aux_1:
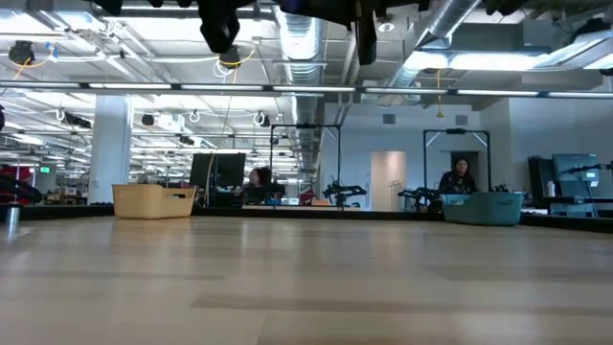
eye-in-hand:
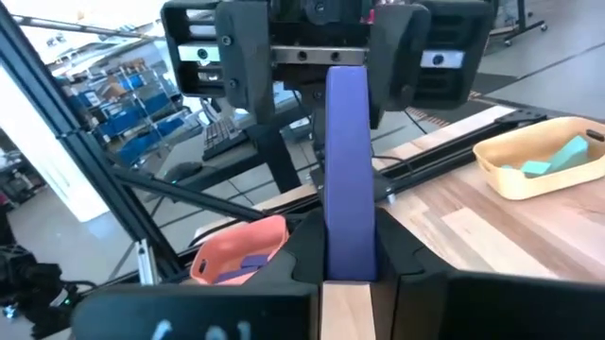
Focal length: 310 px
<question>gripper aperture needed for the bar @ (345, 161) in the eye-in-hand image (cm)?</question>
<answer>approximately 1.5 centimeters</answer>
